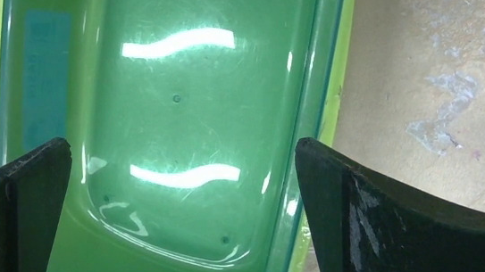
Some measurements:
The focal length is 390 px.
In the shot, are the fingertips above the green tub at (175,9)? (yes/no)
No
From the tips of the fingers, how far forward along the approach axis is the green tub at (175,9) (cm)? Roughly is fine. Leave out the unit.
20
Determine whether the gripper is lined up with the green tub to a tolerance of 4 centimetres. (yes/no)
No
